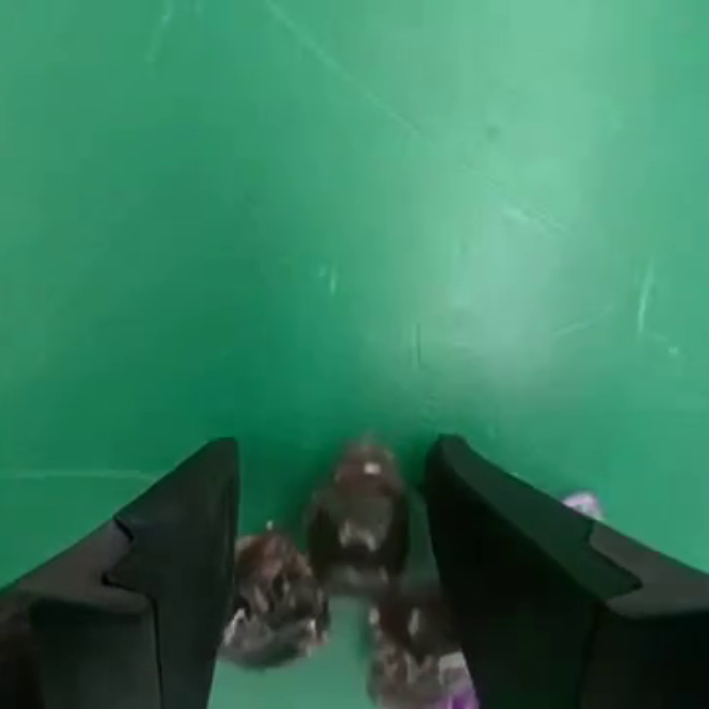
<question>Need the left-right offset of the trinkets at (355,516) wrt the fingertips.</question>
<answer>right 0.3 centimetres</answer>
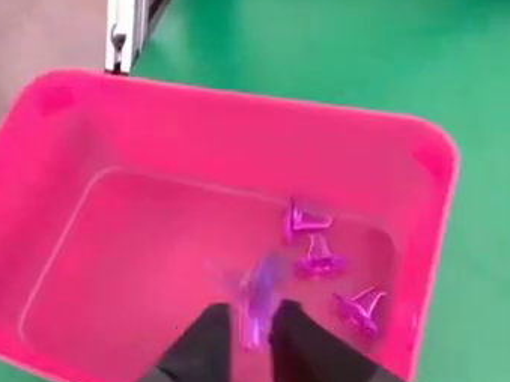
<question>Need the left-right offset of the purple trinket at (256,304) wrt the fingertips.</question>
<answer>right 1.4 centimetres</answer>
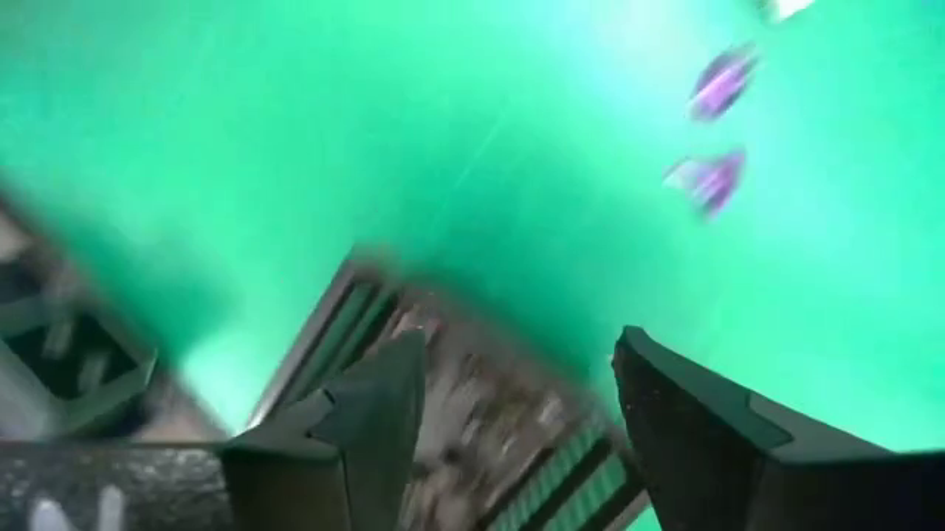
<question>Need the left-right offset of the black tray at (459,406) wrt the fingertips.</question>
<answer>left 1.8 centimetres</answer>
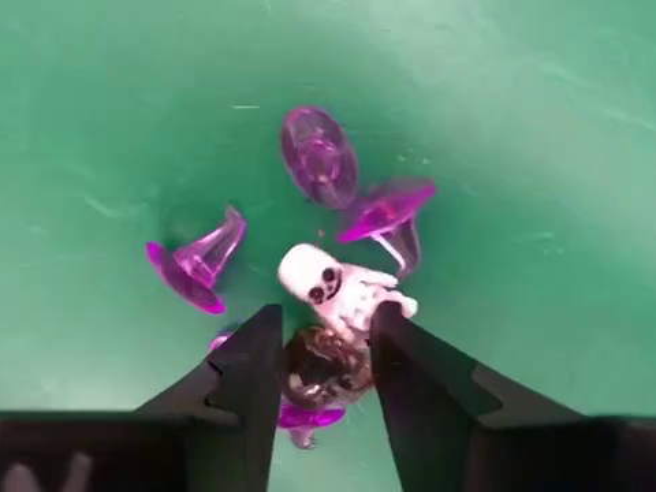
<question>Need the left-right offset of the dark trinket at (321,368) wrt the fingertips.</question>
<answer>left 0.3 centimetres</answer>
